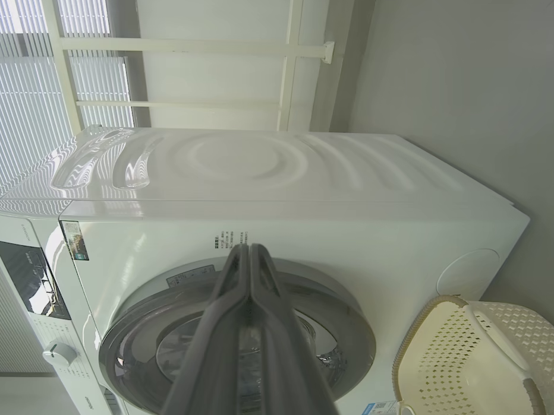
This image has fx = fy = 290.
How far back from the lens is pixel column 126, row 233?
Roughly 37.1 centimetres.
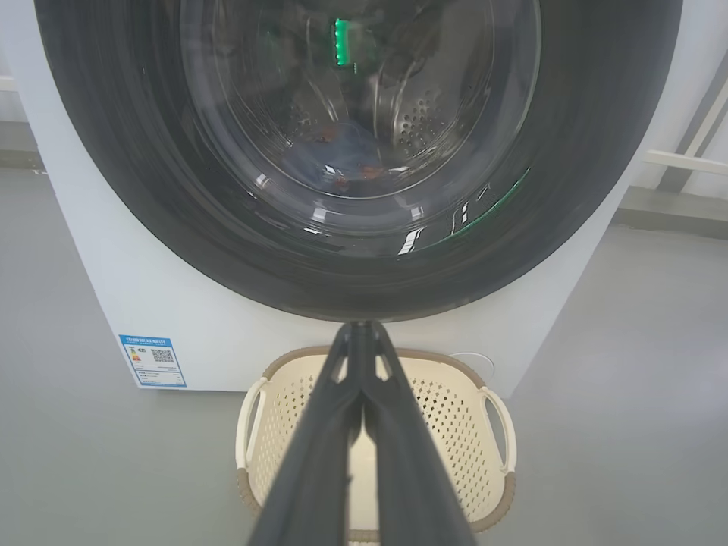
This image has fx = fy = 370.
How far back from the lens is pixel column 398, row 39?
Roughly 31.7 centimetres.
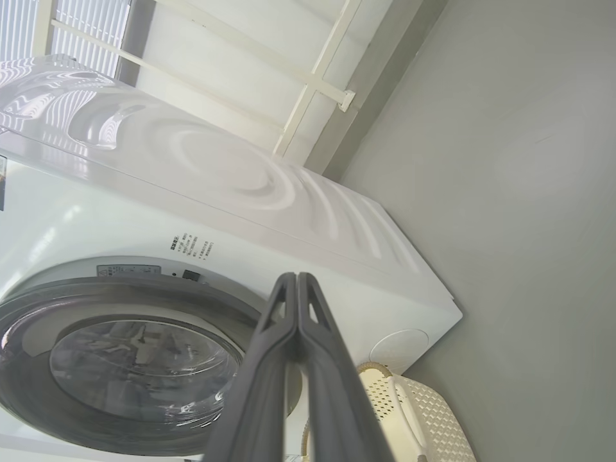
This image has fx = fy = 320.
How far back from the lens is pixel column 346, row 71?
Roughly 127.7 centimetres.
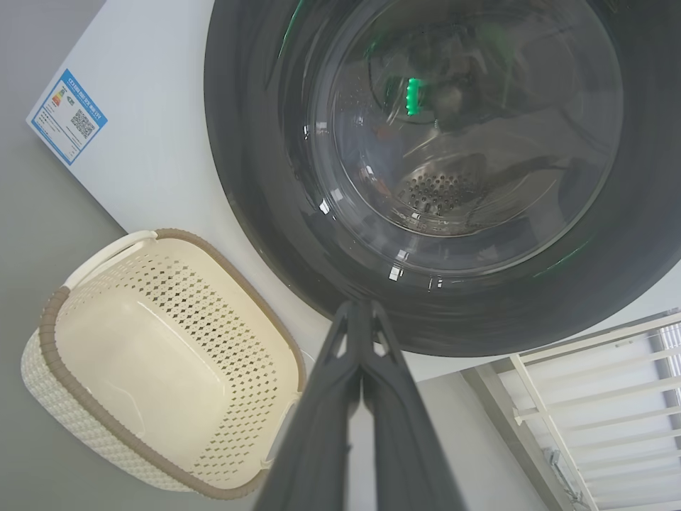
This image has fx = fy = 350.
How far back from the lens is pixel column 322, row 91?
Roughly 36.0 centimetres.
